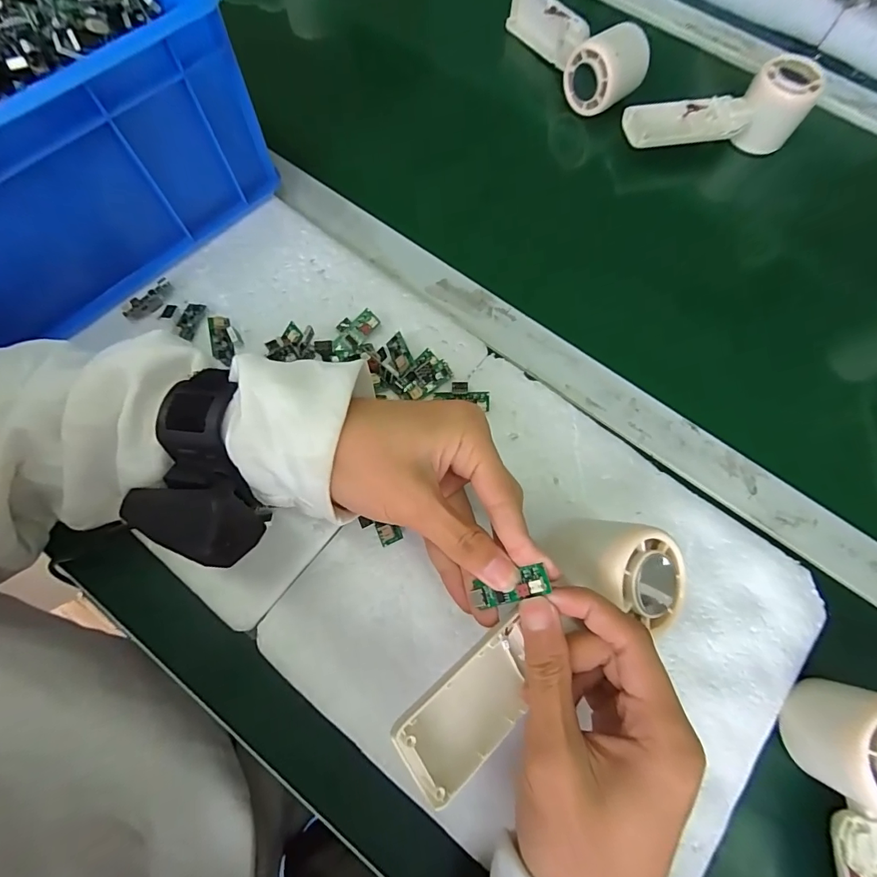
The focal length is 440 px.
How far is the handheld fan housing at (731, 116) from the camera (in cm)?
40.0
